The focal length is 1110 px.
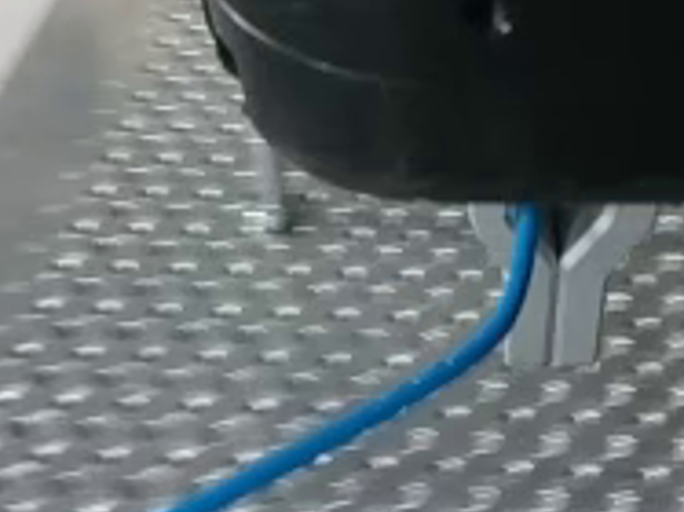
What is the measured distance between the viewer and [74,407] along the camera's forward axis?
0.35 meters

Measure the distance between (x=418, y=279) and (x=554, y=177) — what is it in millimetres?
294

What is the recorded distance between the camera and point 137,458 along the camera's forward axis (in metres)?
0.34

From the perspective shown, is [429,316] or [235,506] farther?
[429,316]

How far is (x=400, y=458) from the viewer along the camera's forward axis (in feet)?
1.08

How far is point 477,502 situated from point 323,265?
0.11m

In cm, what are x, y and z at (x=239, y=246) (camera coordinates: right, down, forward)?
(-3.6, -0.3, 40.4)

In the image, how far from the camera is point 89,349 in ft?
1.23

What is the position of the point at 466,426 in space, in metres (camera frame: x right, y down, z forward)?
(0.038, 0.052, 0.336)

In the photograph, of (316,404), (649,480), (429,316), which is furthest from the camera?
(429,316)

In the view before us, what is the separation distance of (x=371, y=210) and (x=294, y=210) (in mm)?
28

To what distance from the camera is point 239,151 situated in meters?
0.44

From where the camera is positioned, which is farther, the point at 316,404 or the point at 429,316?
the point at 429,316

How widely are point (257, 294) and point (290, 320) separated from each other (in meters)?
0.02

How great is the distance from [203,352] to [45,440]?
5.4cm

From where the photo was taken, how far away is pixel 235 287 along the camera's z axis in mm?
388

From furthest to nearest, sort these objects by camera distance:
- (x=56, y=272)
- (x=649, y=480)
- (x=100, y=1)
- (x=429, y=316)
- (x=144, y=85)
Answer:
(x=100, y=1), (x=144, y=85), (x=56, y=272), (x=429, y=316), (x=649, y=480)

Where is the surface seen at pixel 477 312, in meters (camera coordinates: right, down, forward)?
(0.045, 0.019, 0.370)

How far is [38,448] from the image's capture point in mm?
346

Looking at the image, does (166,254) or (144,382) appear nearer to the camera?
(144,382)

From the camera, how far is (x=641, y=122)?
0.281 ft

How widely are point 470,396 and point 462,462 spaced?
2.5 cm

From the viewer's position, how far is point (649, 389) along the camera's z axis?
339mm
